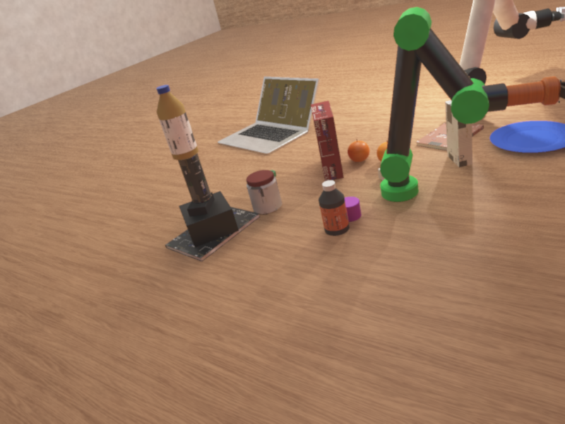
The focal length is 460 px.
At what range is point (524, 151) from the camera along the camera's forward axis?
1.259m

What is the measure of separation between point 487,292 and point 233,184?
0.895 metres

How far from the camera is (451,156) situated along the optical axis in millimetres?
1330

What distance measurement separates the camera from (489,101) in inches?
38.18

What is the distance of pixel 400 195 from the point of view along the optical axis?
3.889 feet

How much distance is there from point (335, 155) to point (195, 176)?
427mm

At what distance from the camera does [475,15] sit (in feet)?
4.714

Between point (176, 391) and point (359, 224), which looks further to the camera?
point (359, 224)

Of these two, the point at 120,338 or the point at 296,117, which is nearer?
the point at 120,338

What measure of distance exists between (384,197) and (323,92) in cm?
113.6

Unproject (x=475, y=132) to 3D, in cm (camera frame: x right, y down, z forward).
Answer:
(61.1, -25.1, 144.8)

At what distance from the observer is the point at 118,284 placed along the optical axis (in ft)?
3.780

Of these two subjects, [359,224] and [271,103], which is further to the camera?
[271,103]

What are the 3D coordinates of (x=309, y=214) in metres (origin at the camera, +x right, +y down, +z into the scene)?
(0.074, 0.007, 1.246)

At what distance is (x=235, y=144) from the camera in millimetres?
1821

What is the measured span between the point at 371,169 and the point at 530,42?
1387 mm

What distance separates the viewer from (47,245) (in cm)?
143.1
